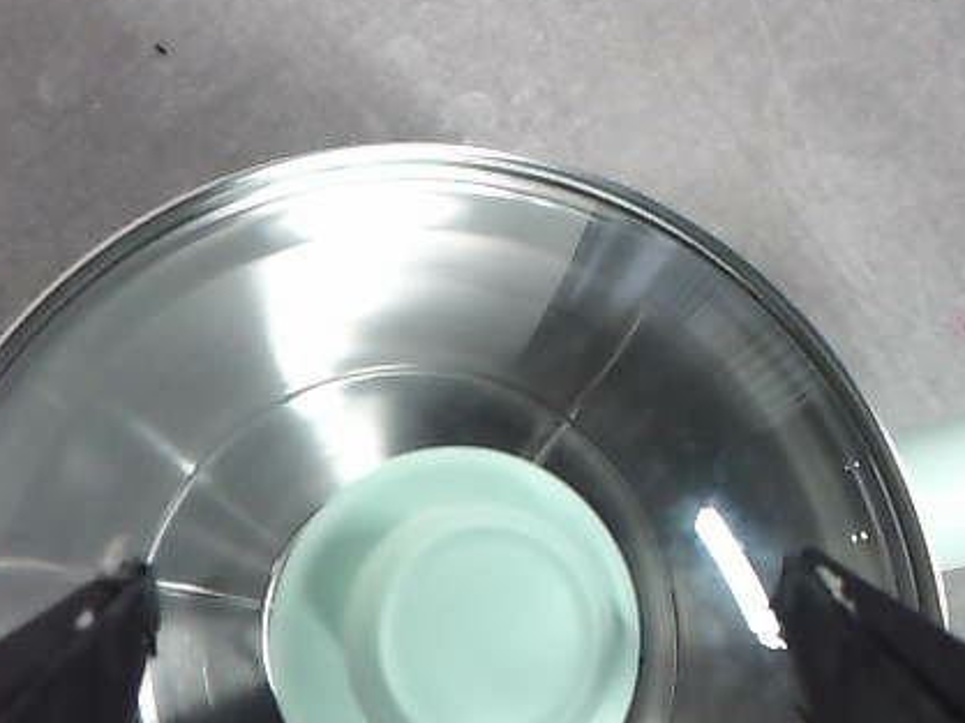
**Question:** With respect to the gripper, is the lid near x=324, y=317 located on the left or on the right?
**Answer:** Left.

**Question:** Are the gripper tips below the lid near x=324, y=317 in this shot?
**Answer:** Yes.

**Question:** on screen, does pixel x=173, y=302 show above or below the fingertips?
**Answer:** Above.

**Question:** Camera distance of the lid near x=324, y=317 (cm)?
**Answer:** 18.2 cm.

